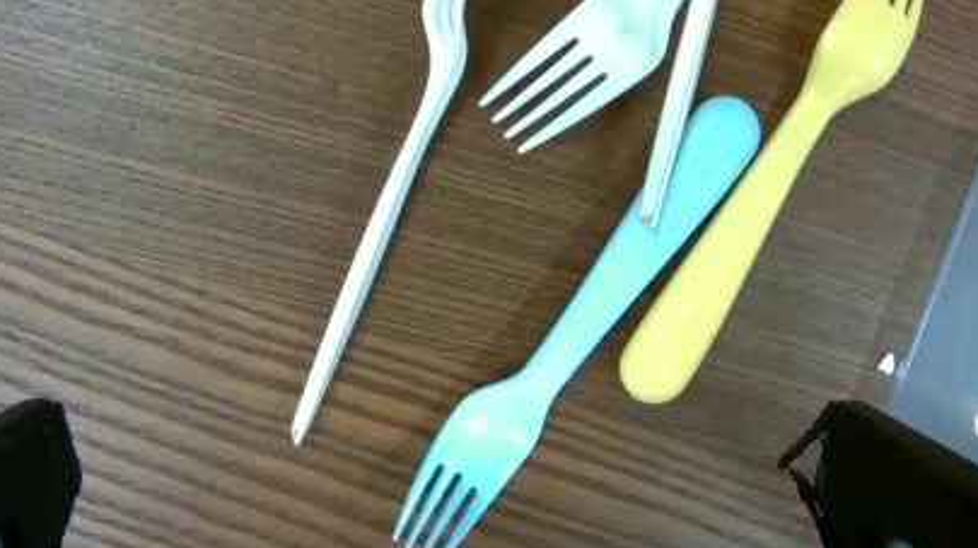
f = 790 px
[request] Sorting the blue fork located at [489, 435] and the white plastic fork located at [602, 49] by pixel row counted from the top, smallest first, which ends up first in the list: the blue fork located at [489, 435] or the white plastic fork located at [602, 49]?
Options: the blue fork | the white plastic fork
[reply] the white plastic fork
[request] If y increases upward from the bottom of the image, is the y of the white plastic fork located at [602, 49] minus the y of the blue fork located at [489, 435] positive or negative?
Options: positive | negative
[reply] positive
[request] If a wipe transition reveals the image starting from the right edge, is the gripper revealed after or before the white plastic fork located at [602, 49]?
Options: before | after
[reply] after
